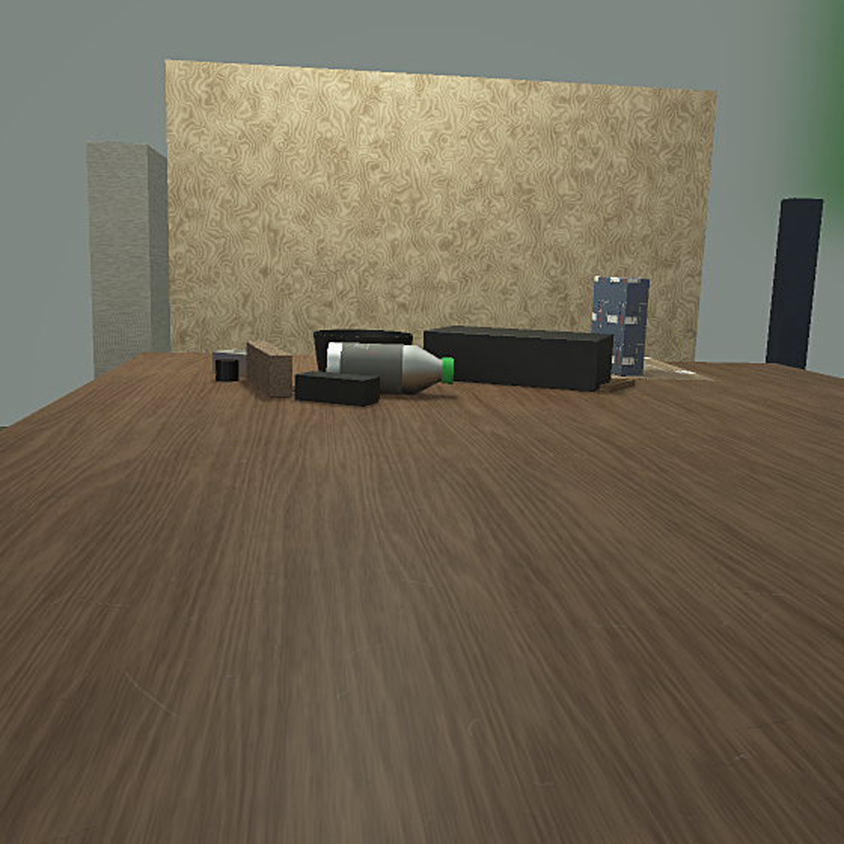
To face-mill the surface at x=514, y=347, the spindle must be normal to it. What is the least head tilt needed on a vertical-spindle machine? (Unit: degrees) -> Roughly 90 deg
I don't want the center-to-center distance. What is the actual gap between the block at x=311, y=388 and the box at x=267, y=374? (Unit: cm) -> Roughly 1.1 centimeters
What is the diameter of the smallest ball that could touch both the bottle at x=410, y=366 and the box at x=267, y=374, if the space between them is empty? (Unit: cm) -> Roughly 4.2 centimeters
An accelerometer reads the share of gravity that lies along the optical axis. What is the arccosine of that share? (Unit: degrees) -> Roughly 80 deg
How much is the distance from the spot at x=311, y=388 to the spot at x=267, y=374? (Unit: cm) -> Roughly 6.1 centimeters
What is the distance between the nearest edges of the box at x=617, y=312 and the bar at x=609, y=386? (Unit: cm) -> Roughly 9.3 centimeters
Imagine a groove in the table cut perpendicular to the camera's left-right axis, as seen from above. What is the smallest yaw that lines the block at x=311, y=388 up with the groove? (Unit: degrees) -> Roughly 68 deg
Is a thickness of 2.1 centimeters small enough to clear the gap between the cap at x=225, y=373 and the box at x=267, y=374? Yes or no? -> No
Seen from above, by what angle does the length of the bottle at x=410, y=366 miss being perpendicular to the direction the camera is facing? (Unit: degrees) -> Roughly 1 deg
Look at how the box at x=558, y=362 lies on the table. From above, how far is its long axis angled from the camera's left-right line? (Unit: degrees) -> Roughly 20 deg
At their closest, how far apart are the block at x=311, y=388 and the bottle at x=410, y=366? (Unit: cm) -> Roughly 1.1 centimeters
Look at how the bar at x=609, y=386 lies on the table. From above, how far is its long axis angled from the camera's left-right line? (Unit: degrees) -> Roughly 57 deg
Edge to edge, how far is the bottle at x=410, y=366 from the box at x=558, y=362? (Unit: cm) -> Roughly 11.1 centimeters
